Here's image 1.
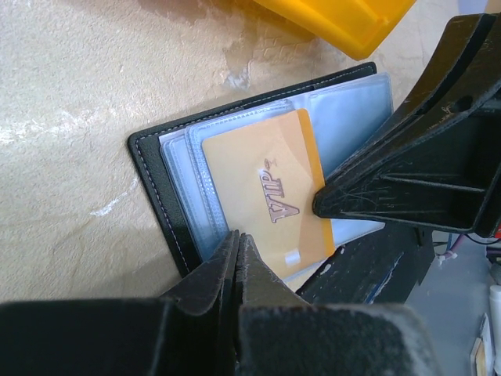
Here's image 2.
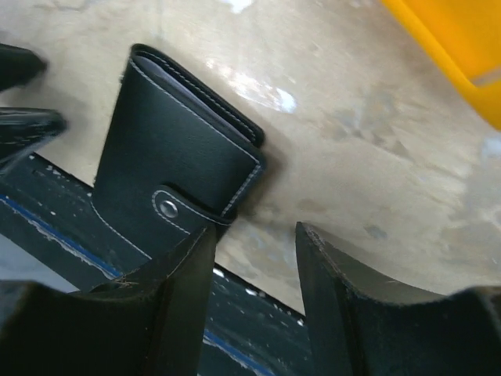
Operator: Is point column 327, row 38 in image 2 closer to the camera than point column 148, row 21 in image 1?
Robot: yes
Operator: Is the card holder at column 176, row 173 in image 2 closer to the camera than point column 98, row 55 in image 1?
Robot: no
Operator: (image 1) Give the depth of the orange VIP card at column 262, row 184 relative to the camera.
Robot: 0.149 meters
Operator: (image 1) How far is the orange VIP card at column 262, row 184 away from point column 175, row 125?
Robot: 0.049 meters
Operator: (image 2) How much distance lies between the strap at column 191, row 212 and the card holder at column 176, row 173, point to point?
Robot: 0.020 meters
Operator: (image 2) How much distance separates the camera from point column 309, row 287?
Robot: 0.112 meters
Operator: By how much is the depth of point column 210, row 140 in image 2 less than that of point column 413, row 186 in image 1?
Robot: 0.023 meters
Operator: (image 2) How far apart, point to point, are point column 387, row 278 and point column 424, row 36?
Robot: 0.061 meters
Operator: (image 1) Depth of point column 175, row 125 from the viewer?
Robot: 0.138 meters
